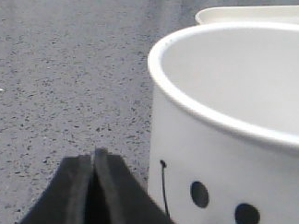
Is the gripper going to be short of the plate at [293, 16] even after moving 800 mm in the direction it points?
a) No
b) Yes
a
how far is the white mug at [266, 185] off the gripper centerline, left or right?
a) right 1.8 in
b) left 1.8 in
a
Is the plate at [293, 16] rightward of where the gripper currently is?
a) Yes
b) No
a
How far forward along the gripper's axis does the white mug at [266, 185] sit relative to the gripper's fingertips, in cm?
0.7 cm
